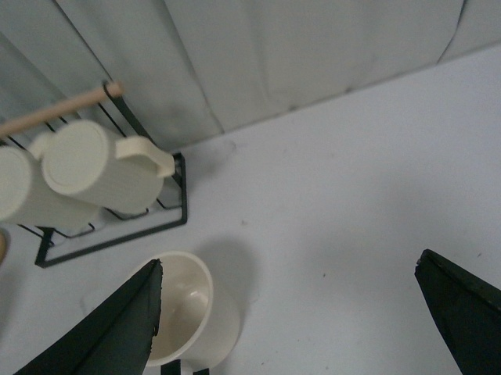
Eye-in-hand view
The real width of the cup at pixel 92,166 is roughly 3 inches.
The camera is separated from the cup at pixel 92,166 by 11 inches.
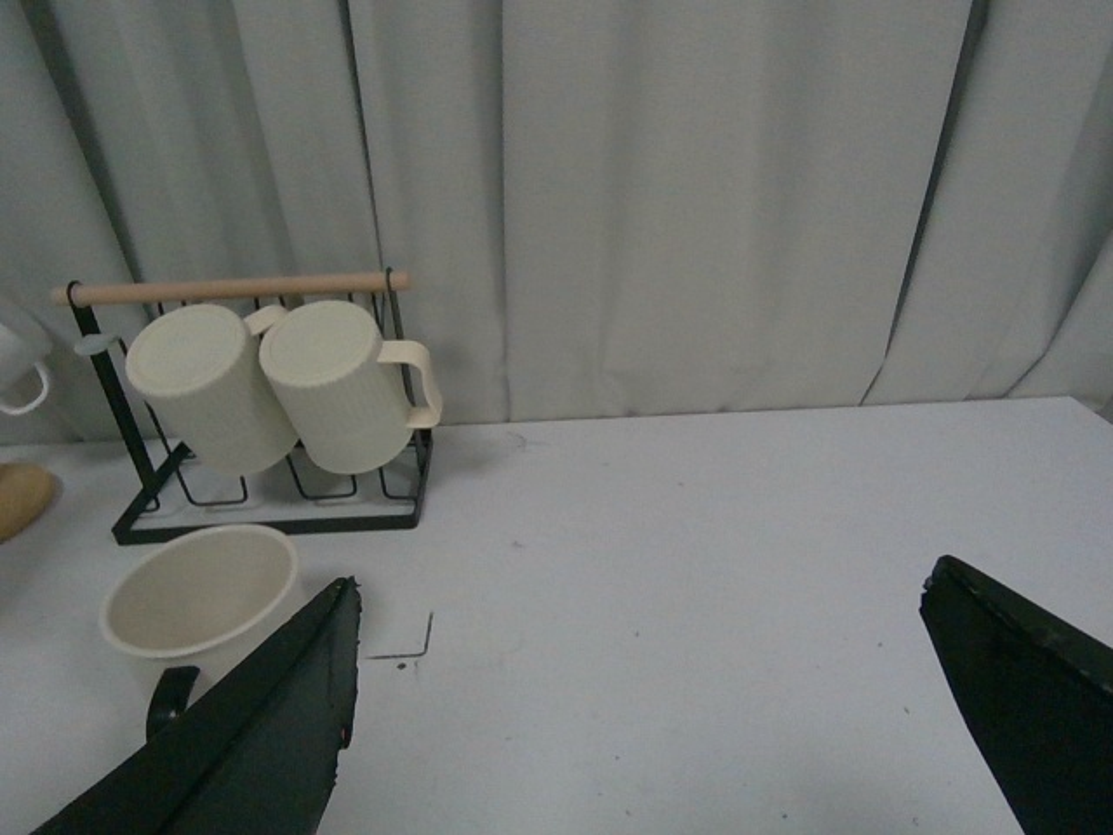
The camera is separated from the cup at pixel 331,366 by 16 inches.
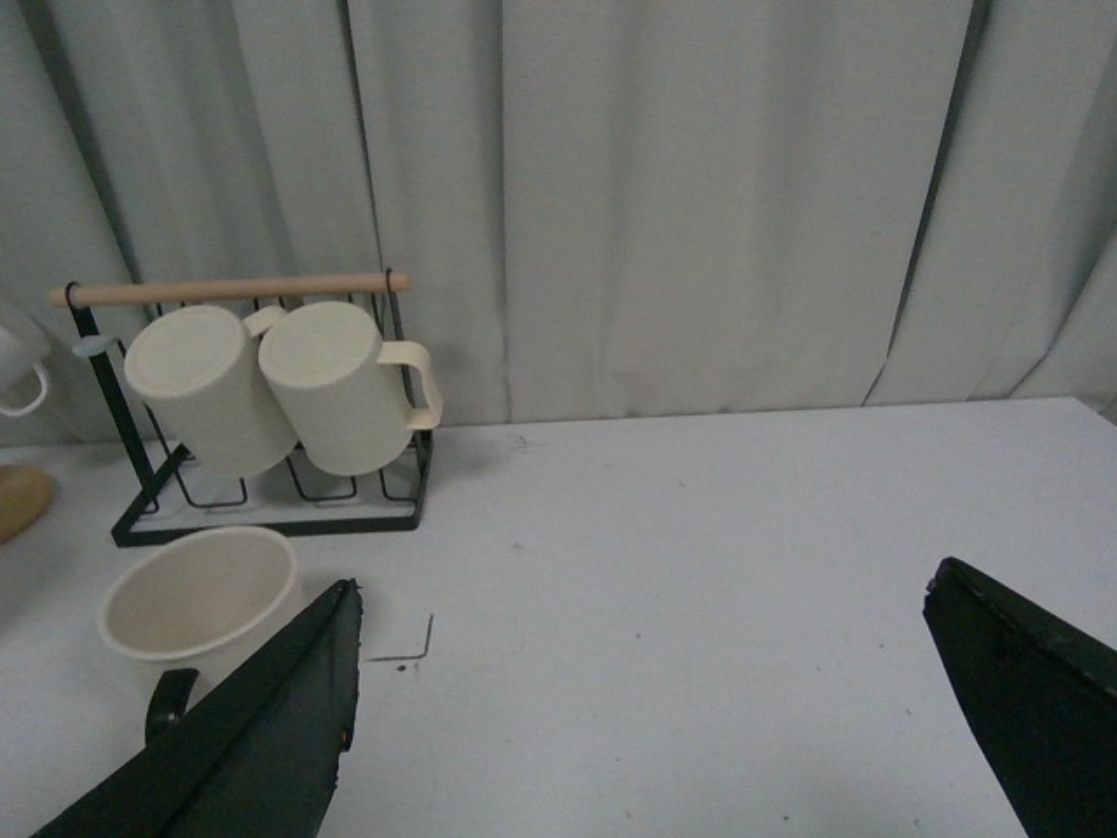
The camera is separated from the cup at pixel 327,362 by 17 inches.
